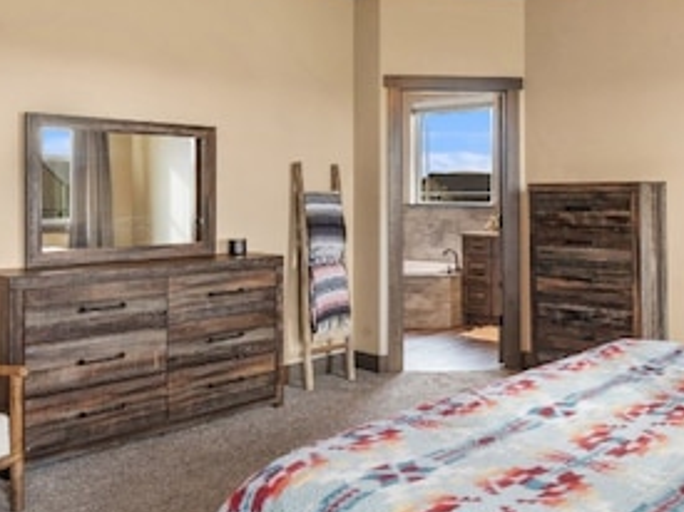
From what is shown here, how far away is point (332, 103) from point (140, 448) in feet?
8.83

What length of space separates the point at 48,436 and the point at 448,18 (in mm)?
3574

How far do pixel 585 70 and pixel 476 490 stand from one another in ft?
13.9

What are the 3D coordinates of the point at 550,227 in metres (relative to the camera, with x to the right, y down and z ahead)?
(1.36, -0.19, 5.02)

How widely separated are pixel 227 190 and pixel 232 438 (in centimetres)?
165

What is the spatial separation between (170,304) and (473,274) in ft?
12.9

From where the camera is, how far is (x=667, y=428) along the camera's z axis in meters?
1.84

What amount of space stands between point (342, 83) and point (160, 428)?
2.69 m

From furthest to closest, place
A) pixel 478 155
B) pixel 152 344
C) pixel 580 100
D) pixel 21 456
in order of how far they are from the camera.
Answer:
1. pixel 478 155
2. pixel 580 100
3. pixel 152 344
4. pixel 21 456

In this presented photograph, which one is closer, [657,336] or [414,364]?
[657,336]

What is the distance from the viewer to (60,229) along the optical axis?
4.45 m

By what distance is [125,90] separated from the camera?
473cm

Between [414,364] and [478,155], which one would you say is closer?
[414,364]

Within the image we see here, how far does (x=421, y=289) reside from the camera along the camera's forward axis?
776 cm

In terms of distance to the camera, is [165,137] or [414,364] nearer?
[165,137]

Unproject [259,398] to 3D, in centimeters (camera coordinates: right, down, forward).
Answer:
(-45, 84, 485)

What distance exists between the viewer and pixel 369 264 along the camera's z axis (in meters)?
5.70

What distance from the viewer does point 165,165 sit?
4850 mm

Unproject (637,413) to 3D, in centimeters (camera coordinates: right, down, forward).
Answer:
(78, 42, 199)

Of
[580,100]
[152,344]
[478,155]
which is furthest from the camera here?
[478,155]

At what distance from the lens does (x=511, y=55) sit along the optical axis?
217 inches

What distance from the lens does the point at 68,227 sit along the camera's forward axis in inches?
176

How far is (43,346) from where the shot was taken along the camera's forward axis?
13.0 ft
